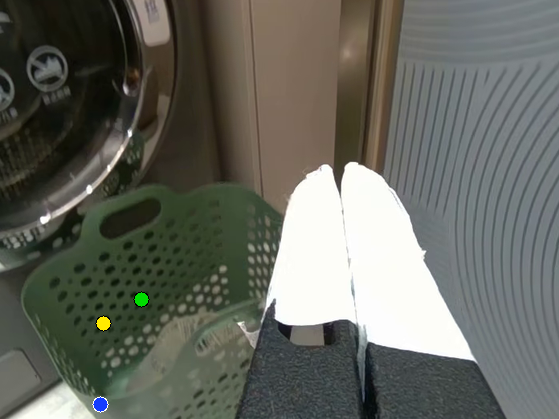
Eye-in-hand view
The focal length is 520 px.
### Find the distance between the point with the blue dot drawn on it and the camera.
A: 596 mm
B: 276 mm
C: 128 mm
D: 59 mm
A

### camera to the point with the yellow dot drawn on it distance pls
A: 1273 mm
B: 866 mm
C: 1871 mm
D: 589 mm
B

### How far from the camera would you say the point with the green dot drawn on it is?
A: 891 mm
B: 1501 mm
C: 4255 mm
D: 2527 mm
A

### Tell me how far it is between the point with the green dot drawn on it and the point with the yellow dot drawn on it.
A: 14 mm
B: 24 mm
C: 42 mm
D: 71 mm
D

